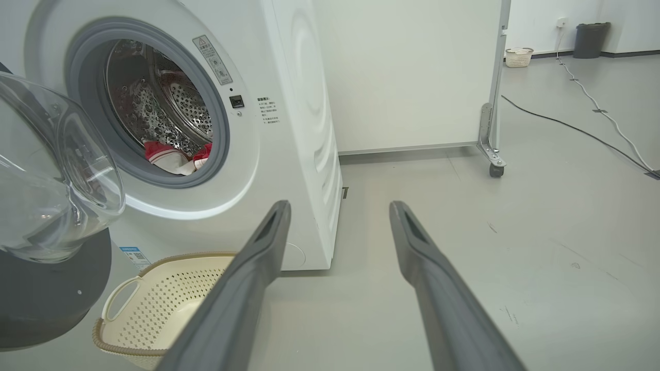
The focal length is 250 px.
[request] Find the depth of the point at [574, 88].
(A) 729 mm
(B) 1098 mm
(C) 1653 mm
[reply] C
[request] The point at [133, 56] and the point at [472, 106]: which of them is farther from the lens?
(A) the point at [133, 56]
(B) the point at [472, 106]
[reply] B
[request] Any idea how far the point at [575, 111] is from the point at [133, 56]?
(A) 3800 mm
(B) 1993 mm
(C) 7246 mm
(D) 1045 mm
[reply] B
